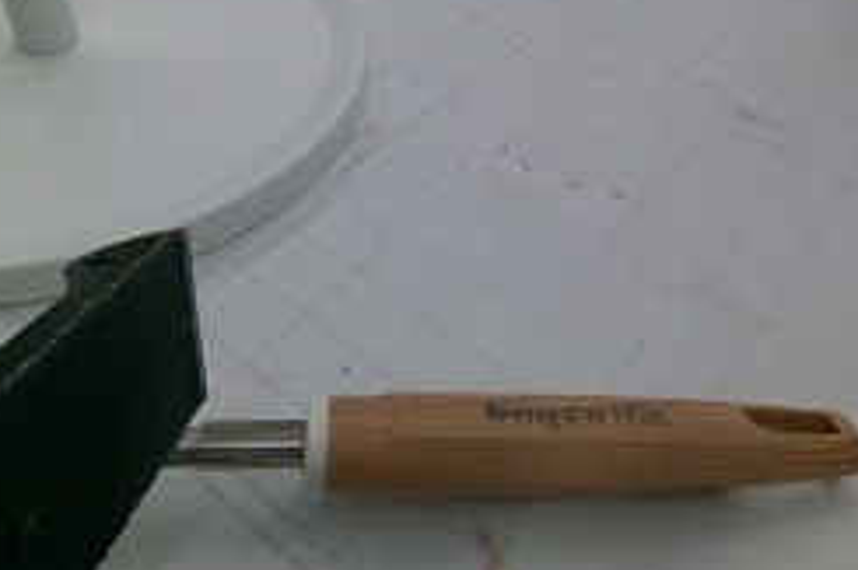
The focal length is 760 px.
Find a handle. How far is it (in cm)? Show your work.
Pixel: (586, 442)
Opposite edges: (590, 396), (590, 491)
Size in the image = 491 - 396 = 95 px
Actual size ~ 1.9 cm
Depth = focal length * actual size / size in the image = 760 * 1.9 / 95 = 15.2 cm
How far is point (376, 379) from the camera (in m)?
0.183
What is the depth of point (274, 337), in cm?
18.8
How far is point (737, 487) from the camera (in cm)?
17.2
